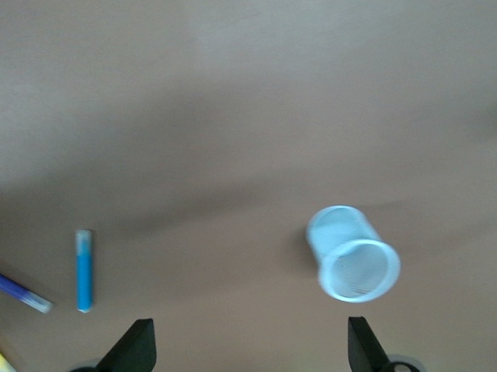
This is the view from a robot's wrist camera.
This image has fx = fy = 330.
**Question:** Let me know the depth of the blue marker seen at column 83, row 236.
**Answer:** 43.8 centimeters

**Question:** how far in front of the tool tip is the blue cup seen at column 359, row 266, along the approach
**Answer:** 28.1 centimeters

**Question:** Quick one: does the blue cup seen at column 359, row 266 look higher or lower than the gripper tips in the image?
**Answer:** higher

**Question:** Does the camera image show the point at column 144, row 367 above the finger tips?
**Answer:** no

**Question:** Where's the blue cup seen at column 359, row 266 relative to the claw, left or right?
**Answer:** right

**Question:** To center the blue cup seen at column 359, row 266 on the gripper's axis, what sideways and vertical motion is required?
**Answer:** right: 13.1 centimeters, down: 5.8 centimeters

